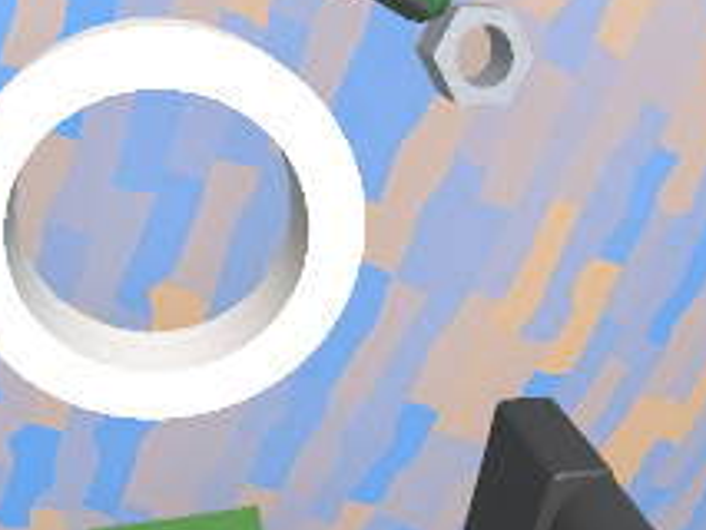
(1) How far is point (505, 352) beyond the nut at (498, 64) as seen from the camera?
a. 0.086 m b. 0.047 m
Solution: b
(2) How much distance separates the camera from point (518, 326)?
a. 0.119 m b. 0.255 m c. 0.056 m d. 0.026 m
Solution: b
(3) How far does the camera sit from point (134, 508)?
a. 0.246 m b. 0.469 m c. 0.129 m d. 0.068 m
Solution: a
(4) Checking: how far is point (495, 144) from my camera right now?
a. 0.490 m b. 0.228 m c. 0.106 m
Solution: b
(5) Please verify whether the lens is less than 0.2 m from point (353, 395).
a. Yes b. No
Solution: b
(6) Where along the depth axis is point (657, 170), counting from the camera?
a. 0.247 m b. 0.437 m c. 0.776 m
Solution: a
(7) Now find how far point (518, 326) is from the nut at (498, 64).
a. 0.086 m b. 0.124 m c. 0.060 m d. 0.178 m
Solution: a
